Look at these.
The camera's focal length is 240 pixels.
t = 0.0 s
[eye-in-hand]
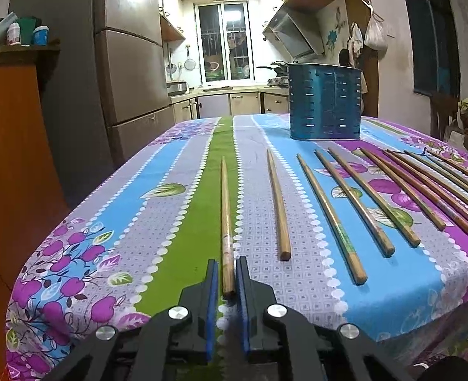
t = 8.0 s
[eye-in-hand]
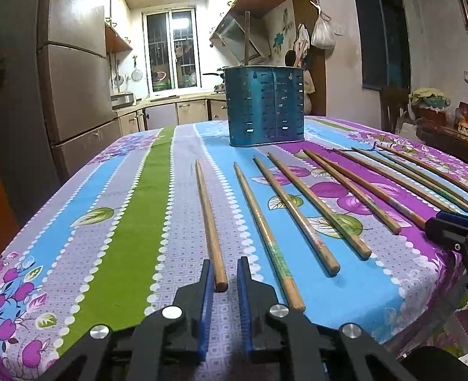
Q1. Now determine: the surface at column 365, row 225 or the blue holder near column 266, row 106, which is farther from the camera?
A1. the blue holder near column 266, row 106

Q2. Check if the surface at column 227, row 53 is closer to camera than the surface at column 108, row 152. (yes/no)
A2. no

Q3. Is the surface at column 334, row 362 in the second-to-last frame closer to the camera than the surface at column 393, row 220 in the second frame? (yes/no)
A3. yes

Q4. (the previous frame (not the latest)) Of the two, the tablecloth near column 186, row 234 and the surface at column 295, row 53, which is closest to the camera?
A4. the tablecloth near column 186, row 234

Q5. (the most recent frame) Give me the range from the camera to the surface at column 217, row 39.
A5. about 276 centimetres

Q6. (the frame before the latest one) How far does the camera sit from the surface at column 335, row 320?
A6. about 9 centimetres

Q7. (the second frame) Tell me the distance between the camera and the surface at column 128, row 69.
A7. about 280 centimetres

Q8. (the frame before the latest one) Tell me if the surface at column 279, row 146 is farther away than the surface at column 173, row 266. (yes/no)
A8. yes

